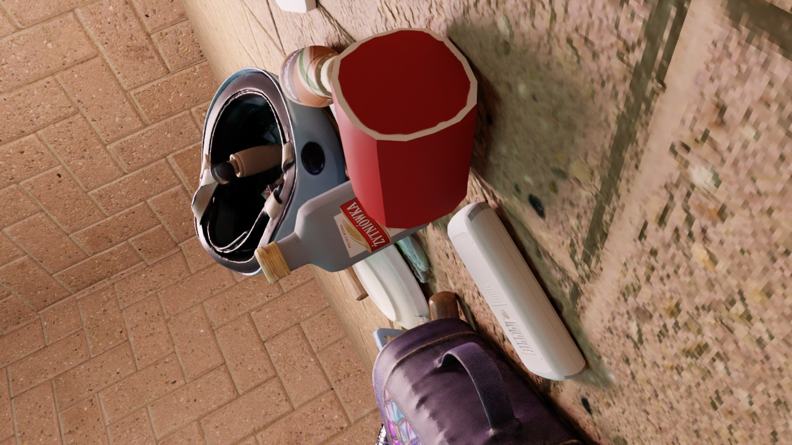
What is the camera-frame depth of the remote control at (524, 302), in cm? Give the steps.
Edges: (461, 208), (565, 379)
Actual size parallel to the image plane: about 14.3 cm
Size in pixels = sqrt((565 - 461)^2 + (379 - 208)^2) = 200 px
Focal length: about 570 px
Distance = focal length * actual size / size in pixels = 570 * 14.3 / 200 = 40.8 cm
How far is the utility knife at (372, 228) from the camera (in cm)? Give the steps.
Edges: (340, 206), (392, 242)
Actual size parallel to the image plane: about 7.6 cm
Size in pixels = sqrt((392 - 340)^2 + (242 - 206)^2) = 63 px
Distance = focal length * actual size / size in pixels = 570 * 7.6 / 63 = 68.8 cm
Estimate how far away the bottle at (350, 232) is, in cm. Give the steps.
Edges: (254, 254), (425, 225)
Actual size parallel to the image plane: about 16.1 cm
Size in pixels = sqrt((425 - 254)^2 + (254 - 225)^2) = 173 px
Distance = focal length * actual size / size in pixels = 570 * 16.1 / 173 = 53.0 cm
